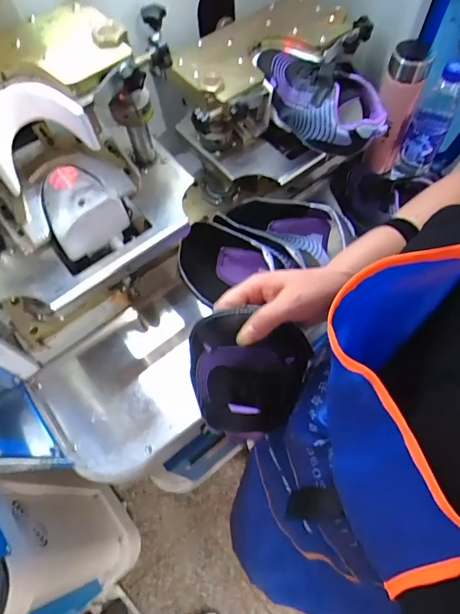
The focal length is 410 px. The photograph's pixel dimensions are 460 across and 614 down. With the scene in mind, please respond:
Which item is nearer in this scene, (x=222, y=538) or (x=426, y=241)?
(x=426, y=241)

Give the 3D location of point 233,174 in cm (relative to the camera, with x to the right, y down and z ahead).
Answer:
(0.5, -21.3, 65.5)

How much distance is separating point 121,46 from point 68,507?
91.7 cm

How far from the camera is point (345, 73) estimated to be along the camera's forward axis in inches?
21.85

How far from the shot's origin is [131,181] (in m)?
0.587

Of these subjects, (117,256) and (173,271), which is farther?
(173,271)

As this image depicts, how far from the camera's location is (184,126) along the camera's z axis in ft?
2.325

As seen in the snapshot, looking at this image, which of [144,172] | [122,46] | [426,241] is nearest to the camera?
[426,241]

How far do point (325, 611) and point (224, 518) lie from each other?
777 mm

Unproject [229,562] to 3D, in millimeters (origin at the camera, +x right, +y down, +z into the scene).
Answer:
(-1, 788, 1257)

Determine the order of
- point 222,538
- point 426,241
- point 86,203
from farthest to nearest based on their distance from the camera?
1. point 222,538
2. point 86,203
3. point 426,241

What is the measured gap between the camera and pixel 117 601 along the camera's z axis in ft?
3.815

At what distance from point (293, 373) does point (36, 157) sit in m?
0.467

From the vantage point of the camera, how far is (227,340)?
39.1 centimetres

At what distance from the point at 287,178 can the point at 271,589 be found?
2.387 feet

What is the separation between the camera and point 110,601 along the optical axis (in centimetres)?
115.5

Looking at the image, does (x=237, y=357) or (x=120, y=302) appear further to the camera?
(x=120, y=302)

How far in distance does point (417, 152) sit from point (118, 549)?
1.176 metres

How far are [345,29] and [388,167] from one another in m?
0.258

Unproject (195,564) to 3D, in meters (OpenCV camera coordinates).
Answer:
(-0.106, 0.793, 1.256)

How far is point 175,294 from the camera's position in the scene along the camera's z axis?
0.735 m

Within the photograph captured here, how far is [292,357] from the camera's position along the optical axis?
1.358ft

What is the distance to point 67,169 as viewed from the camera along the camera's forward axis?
55.2 centimetres
